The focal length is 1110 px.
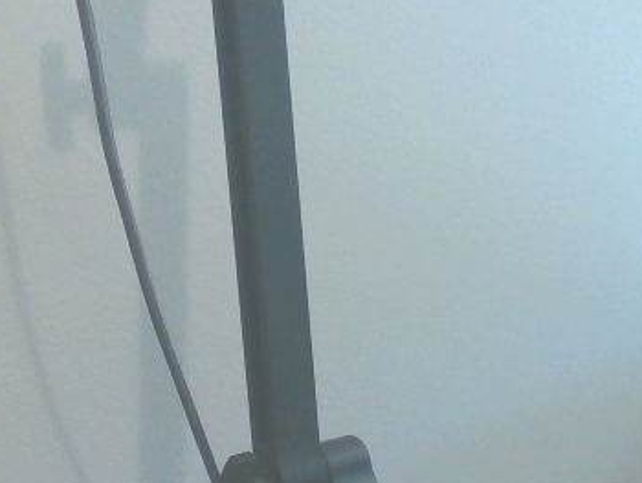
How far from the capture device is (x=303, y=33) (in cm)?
63.1

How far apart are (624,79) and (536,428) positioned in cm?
25.5

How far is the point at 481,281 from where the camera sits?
752mm

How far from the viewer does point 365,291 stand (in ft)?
2.287

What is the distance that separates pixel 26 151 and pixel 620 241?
44.5cm

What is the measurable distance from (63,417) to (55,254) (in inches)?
3.70

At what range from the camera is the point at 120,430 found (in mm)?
634

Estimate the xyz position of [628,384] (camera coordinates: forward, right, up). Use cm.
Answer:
(86.1, 23.7, -11.1)

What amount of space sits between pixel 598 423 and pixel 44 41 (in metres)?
0.514

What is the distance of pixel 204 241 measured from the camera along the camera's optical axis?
64.1 cm

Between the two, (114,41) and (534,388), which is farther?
(534,388)

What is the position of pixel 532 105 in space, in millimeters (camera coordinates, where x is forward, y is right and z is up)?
(741, 138, 88)

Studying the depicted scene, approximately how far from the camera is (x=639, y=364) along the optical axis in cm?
86.2

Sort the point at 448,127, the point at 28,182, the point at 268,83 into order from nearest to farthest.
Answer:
the point at 268,83 → the point at 28,182 → the point at 448,127

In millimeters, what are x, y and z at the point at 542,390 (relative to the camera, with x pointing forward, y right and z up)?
(810, 161, -109)

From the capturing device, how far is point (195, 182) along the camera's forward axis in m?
0.628

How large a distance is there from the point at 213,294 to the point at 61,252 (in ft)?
0.315

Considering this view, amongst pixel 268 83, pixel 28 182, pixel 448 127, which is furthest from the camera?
pixel 448 127

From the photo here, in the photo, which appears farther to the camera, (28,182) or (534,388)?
(534,388)

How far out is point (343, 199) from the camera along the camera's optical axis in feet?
2.209

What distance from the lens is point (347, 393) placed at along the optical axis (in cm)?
70.4

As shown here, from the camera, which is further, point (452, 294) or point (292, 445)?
point (452, 294)

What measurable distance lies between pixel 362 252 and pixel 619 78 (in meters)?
0.229
